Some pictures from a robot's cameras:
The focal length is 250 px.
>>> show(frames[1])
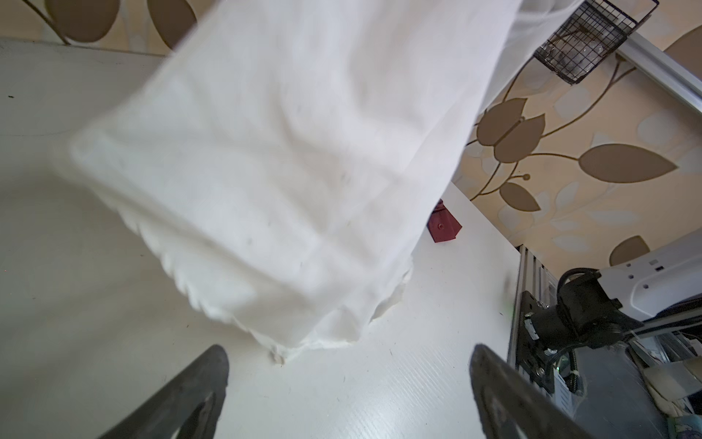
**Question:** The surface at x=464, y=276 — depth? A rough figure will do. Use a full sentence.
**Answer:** From the lens, the surface at x=464, y=276 is about 18 inches away.

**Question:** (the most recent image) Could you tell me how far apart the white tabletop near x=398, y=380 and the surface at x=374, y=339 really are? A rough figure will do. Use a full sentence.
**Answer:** The estimated distance from the surface at x=374, y=339 to the white tabletop near x=398, y=380 is 2 inches.

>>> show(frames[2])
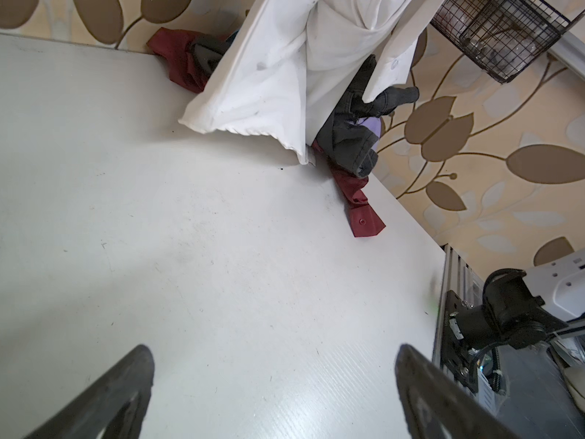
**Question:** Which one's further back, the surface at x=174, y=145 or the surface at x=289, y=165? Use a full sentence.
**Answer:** As for the surface at x=174, y=145 and the surface at x=289, y=165, the farther away is the surface at x=289, y=165.

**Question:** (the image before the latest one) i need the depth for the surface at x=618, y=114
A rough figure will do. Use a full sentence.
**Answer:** The surface at x=618, y=114 appears at a camera distance of 21 inches.

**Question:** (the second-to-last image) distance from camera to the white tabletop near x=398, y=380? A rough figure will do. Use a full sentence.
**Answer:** The white tabletop near x=398, y=380 has a depth from the camera of 11 inches.

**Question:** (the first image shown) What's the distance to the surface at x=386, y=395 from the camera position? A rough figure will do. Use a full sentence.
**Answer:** The surface at x=386, y=395 lies at roughly 10 inches from the camera.

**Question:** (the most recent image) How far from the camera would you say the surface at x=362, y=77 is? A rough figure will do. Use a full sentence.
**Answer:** The distance from the camera to the surface at x=362, y=77 is 16 inches.

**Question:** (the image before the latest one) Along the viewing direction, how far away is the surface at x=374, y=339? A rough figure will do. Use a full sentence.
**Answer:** The camera sees the surface at x=374, y=339 at a depth of 12 inches.

